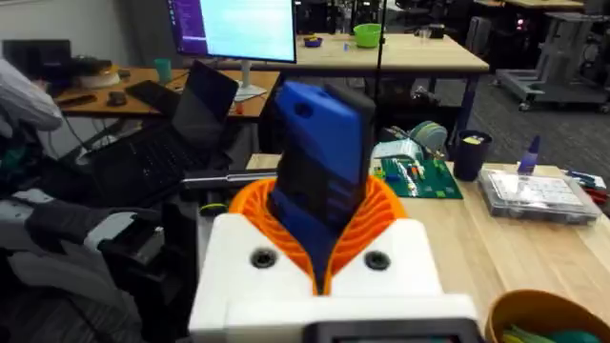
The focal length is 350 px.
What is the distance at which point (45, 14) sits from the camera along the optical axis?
260.1 cm

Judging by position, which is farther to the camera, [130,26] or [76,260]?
[130,26]

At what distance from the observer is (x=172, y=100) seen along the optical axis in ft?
5.713

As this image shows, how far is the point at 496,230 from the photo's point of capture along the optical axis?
2.219 ft

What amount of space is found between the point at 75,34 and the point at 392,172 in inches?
124.43

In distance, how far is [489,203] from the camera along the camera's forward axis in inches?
28.66

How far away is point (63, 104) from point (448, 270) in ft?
6.339

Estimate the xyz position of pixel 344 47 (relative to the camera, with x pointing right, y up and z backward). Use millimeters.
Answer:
(309, 1036, -3018)

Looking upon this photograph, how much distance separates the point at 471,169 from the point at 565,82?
4520 mm

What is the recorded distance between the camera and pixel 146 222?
1.268 ft

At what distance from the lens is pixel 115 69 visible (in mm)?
2075

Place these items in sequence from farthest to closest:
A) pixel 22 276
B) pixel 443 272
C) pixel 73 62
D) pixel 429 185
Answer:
1. pixel 73 62
2. pixel 429 185
3. pixel 443 272
4. pixel 22 276

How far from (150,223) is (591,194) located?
1.381 meters

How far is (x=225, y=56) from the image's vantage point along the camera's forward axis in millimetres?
1757

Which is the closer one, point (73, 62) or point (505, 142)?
point (73, 62)

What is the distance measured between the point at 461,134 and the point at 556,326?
1.618 ft

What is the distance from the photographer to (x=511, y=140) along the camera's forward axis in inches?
132.40

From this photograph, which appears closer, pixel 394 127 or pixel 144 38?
pixel 394 127

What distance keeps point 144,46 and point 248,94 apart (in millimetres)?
2558

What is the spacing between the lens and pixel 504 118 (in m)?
3.849

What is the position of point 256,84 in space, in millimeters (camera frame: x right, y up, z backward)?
(-294, 468, -1976)

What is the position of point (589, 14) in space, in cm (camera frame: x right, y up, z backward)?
(321.9, 174.7, -400.2)

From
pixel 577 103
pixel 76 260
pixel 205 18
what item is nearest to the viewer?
pixel 76 260
